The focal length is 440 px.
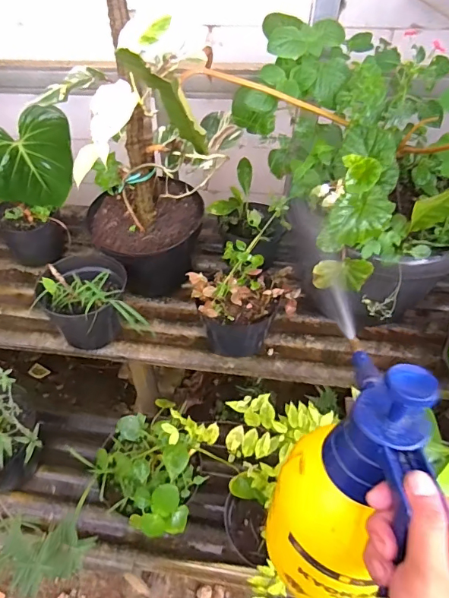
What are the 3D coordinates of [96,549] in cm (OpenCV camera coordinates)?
(-29.4, 56.4, 98.7)

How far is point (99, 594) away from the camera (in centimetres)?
133.0

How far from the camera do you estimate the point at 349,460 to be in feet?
1.18

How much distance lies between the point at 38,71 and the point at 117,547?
3.881 ft

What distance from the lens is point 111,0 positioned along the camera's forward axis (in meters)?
0.74

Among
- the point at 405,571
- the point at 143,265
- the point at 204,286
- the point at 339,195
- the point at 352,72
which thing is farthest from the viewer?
the point at 143,265

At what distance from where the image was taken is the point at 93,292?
2.825 feet

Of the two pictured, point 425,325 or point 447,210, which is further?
point 425,325

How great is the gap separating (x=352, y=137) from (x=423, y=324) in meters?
0.54

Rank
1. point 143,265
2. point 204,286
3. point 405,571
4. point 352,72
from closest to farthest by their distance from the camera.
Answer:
point 405,571, point 352,72, point 204,286, point 143,265

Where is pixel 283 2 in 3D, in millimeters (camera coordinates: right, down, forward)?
(164, -851, 1276)

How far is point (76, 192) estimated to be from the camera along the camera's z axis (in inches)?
51.50

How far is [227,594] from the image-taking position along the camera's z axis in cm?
131.5

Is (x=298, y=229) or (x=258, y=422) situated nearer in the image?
(x=258, y=422)

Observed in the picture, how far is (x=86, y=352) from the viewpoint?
3.249ft

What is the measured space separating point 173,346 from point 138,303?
0.17m

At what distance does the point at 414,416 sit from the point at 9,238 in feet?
3.30

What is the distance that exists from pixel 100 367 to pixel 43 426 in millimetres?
682

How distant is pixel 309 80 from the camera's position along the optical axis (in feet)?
2.60

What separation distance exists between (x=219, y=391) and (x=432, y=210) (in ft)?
3.99

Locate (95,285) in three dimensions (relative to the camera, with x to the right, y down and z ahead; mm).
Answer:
(-263, -28, 871)

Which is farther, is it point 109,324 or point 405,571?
point 109,324

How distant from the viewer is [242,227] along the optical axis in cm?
114.0
